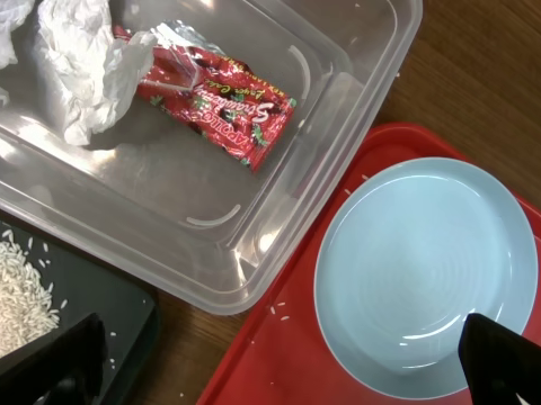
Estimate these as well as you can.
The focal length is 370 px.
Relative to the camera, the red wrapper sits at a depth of 23.3 cm.
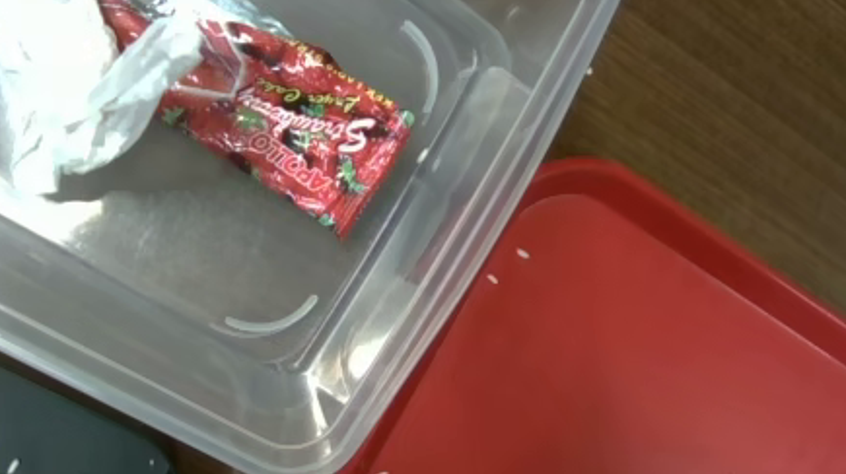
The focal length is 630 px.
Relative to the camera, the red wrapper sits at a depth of 23.4 cm.
